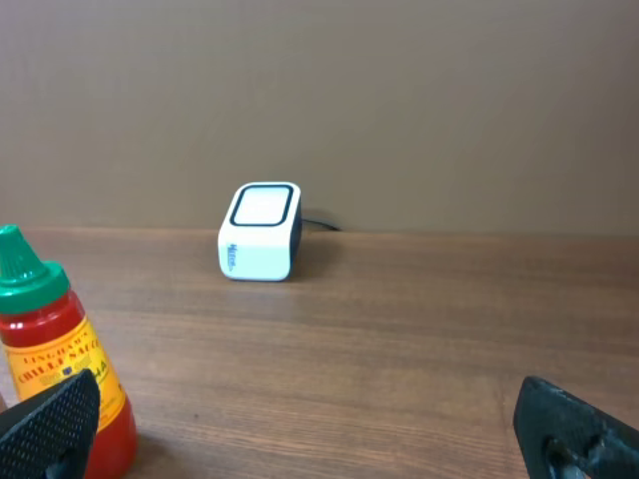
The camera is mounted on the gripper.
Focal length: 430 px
> Image-frame direction for moving the bottle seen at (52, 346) into line with the gripper: left or right? Answer in JSON.
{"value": "right"}
> Looking at this image, if the gripper moves 7 centimeters forward, will the fingertips travel beyond the bottle? Answer in JSON.
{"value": false}
